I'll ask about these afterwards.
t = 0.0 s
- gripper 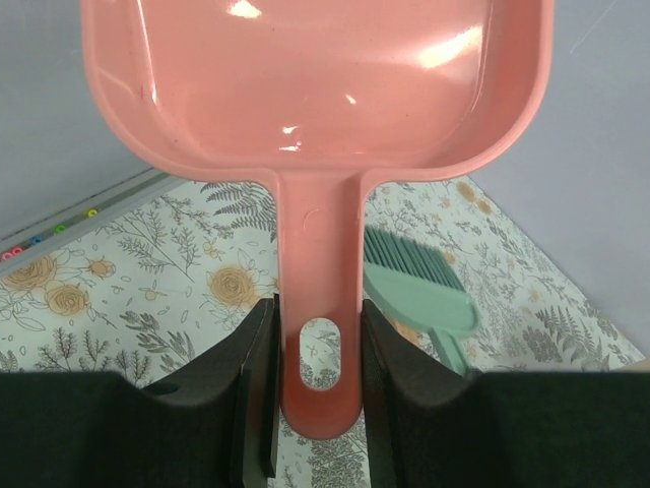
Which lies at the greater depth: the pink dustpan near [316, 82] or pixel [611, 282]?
pixel [611, 282]

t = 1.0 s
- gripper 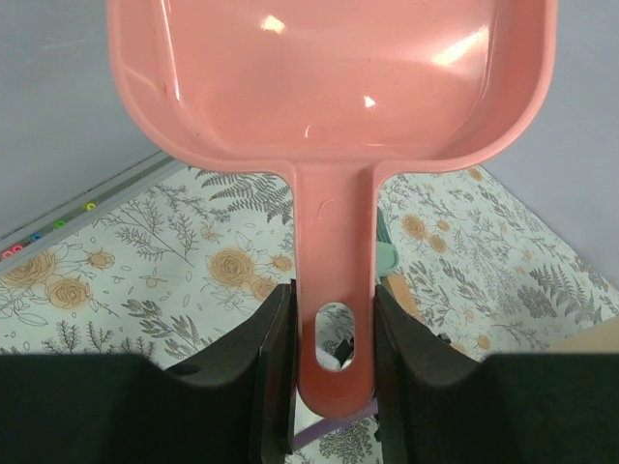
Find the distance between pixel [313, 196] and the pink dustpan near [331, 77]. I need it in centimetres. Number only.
5.2

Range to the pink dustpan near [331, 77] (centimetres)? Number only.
15.3

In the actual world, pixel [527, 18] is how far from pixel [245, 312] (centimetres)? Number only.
34.2

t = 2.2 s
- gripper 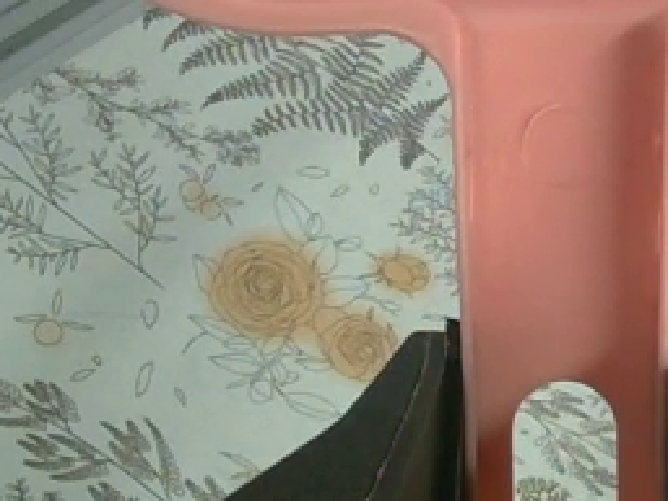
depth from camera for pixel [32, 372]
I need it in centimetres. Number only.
40.0

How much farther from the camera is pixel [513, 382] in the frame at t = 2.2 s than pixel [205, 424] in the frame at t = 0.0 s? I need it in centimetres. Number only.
8.3

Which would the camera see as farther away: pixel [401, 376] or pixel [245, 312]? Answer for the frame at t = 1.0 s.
pixel [245, 312]

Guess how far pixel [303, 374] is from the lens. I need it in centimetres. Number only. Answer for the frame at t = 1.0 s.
13.0

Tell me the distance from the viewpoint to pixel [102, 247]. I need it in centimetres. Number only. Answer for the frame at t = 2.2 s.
42.7

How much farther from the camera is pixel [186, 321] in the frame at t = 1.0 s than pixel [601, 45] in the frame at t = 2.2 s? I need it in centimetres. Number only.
25.9

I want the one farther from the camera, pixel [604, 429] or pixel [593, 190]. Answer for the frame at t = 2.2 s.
pixel [604, 429]

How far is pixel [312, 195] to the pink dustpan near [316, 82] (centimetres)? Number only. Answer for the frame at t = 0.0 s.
4.9

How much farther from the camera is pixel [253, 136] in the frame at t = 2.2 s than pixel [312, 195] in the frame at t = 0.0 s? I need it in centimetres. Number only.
34.0

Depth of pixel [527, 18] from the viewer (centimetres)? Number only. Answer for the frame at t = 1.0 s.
13.2

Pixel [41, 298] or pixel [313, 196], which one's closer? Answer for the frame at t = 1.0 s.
pixel [313, 196]

